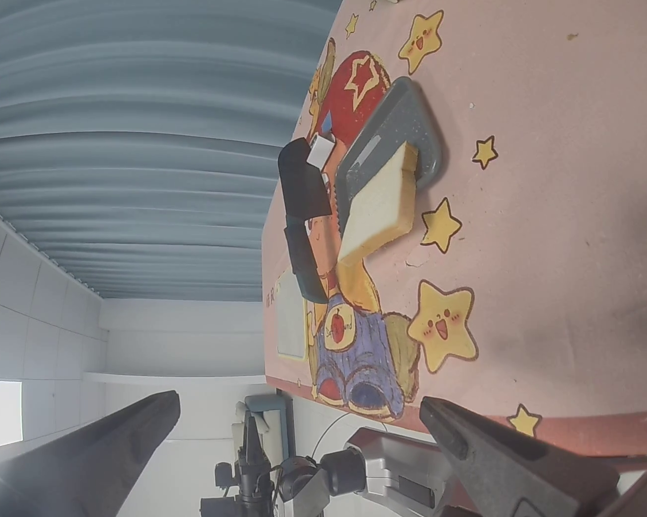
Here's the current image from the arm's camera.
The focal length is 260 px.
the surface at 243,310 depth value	3.755 meters
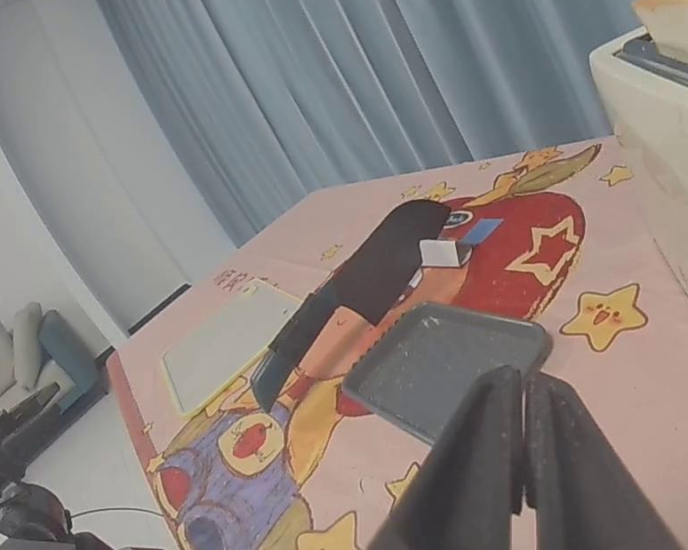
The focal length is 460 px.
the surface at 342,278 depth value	0.453 meters
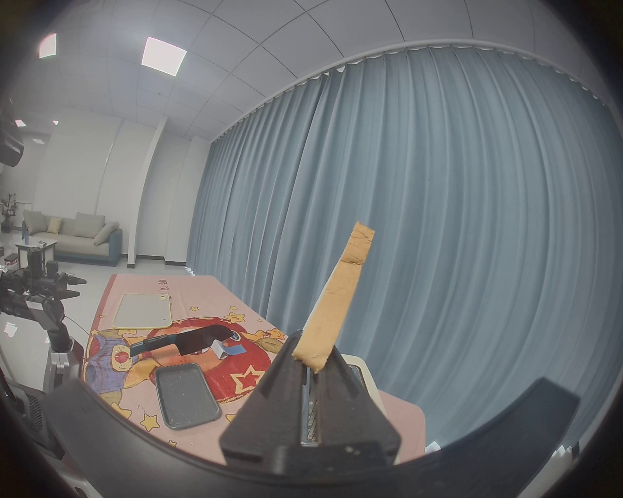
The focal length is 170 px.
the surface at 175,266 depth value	2.949 meters
